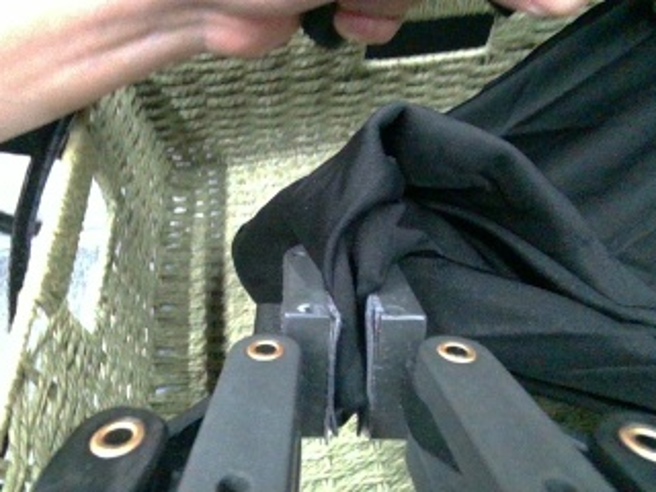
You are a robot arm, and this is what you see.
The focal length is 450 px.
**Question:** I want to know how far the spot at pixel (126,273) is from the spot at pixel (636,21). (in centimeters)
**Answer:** 23.2 cm.

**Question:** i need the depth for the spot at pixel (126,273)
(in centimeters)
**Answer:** 22.9 cm.

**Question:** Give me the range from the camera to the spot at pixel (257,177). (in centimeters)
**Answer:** 32.6 cm.

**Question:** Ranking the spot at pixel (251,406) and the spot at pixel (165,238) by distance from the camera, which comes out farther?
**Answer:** The spot at pixel (165,238).

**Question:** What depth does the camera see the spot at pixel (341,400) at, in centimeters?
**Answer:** 8.3 cm.

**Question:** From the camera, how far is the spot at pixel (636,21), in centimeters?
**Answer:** 13.5 cm.

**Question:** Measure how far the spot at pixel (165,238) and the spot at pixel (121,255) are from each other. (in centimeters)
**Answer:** 6.7 cm.

